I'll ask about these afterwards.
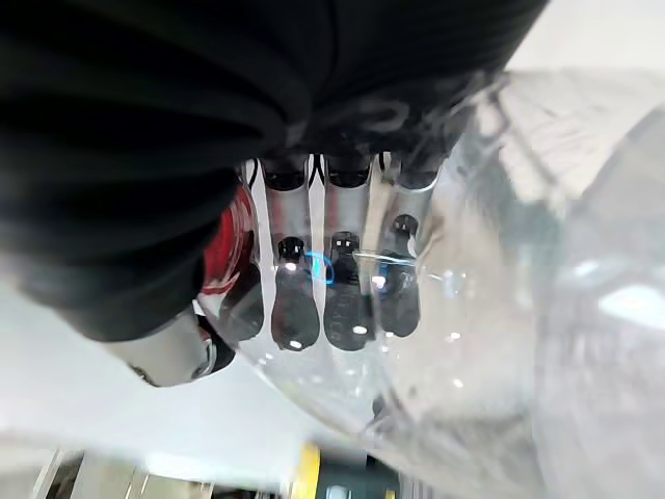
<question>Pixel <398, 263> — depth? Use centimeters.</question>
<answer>Approx. 14.8 cm.</answer>
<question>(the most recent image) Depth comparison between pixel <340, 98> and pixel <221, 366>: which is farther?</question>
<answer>Pixel <221, 366>.</answer>
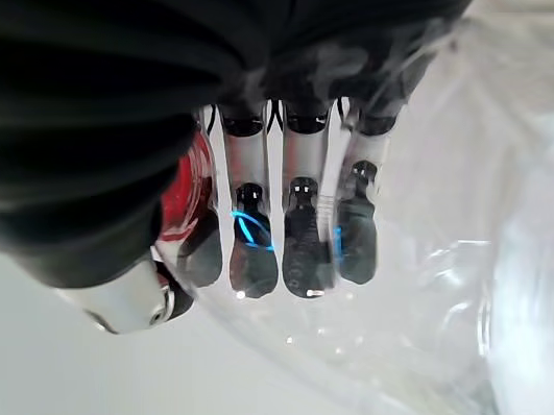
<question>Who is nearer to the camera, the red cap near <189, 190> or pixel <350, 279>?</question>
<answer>The red cap near <189, 190>.</answer>
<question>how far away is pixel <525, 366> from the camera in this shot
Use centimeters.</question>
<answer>Approx. 20.5 cm.</answer>
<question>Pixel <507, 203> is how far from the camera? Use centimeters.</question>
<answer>Approx. 23.6 cm.</answer>
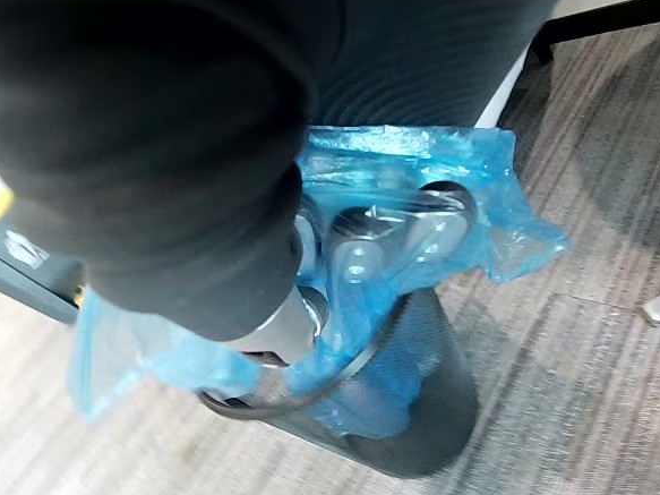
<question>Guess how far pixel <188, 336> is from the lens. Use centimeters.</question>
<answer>Approx. 11.2 cm.</answer>
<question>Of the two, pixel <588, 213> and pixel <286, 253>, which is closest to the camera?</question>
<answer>Pixel <286, 253>.</answer>
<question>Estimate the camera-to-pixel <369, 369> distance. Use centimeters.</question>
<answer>Approx. 15.2 cm.</answer>
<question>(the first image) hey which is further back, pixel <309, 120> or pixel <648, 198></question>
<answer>Pixel <648, 198>.</answer>
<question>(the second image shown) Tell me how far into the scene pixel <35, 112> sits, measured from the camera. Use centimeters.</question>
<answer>Approx. 4.0 cm.</answer>
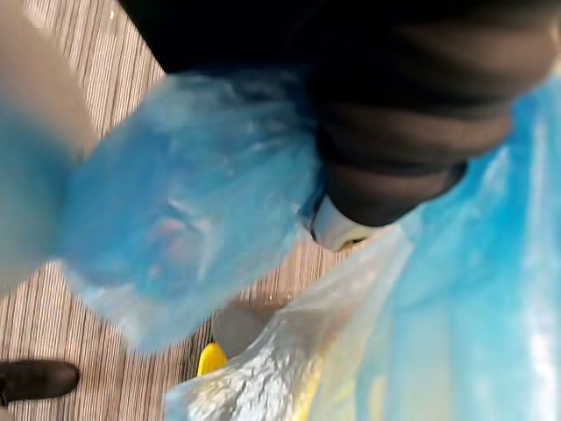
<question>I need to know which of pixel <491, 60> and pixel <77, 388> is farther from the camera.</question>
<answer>Pixel <77, 388>.</answer>
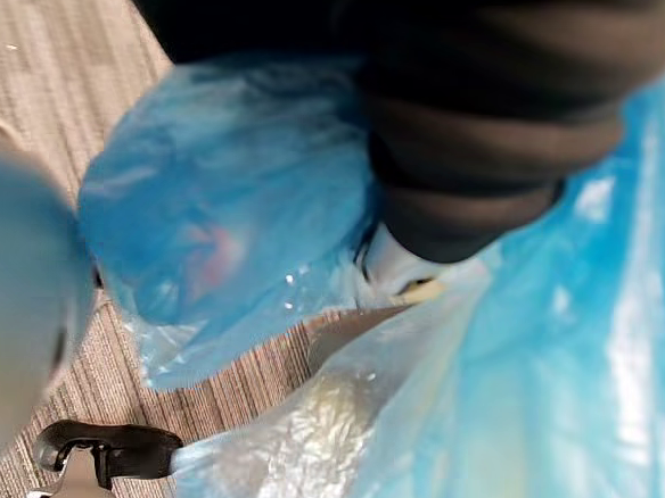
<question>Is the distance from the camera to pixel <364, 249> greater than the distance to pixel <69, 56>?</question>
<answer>No.</answer>
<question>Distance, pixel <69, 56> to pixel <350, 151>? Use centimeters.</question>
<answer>Approx. 65.6 cm.</answer>
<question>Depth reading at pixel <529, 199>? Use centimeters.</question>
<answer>Approx. 6.2 cm.</answer>
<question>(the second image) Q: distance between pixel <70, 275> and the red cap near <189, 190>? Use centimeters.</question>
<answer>Approx. 3.6 cm.</answer>
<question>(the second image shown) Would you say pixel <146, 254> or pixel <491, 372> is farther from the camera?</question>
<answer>Pixel <491, 372>.</answer>
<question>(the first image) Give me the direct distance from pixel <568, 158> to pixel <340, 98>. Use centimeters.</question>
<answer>Approx. 36.0 cm.</answer>
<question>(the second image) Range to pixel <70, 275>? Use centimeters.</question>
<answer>Approx. 6.5 cm.</answer>
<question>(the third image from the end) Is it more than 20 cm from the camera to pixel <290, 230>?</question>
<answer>No.</answer>
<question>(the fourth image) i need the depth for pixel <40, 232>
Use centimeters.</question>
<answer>Approx. 7.5 cm.</answer>
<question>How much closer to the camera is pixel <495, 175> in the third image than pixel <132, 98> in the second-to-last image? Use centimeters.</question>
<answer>39.7 cm.</answer>
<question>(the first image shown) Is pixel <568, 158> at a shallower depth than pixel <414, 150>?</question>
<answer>No.</answer>
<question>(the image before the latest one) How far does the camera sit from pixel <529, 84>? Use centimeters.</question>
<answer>Approx. 4.6 cm.</answer>
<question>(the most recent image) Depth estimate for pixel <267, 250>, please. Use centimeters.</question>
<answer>Approx. 8.0 cm.</answer>
